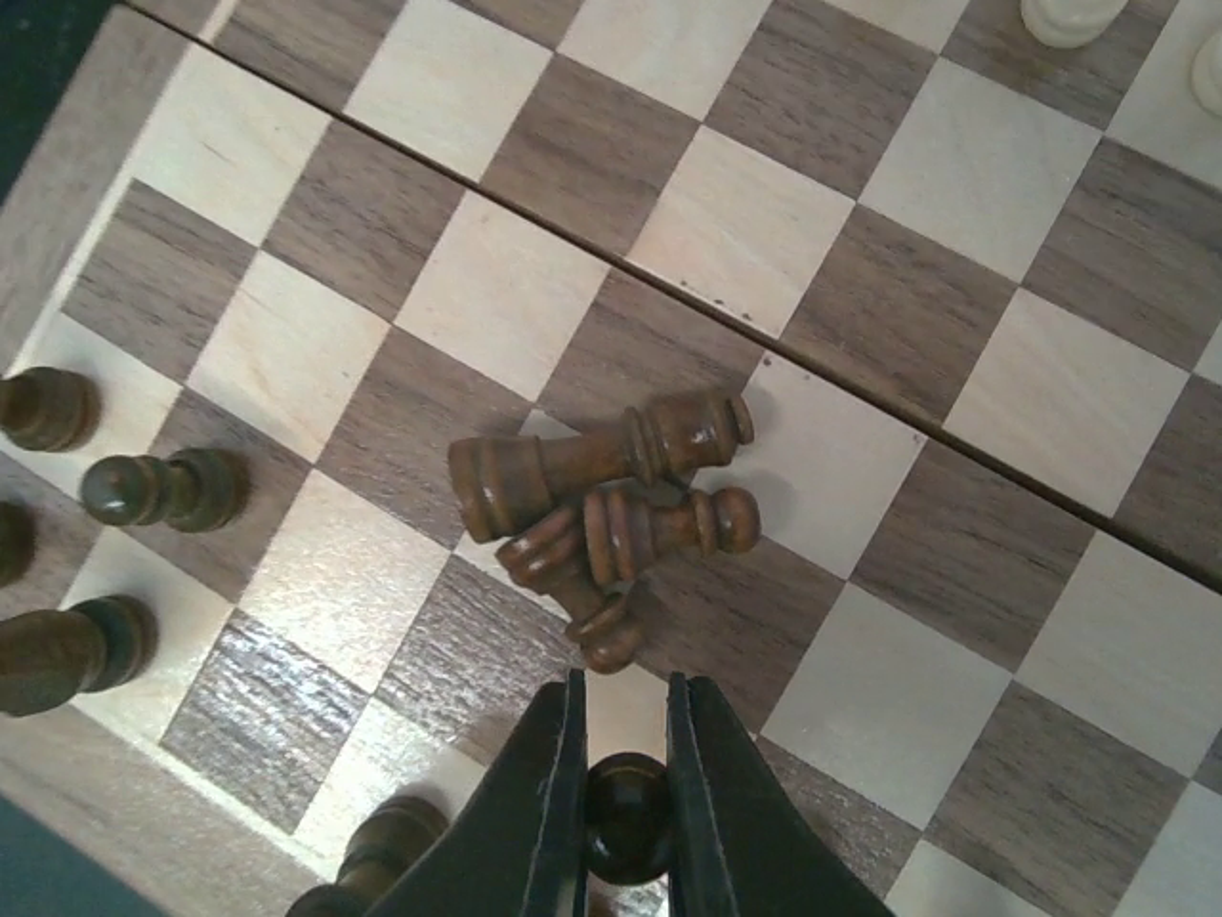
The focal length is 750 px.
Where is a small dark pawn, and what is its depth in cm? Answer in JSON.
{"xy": [193, 491], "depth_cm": 12.7}
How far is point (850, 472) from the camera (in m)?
0.126
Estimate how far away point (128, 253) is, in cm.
14.3
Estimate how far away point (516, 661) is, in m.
0.131
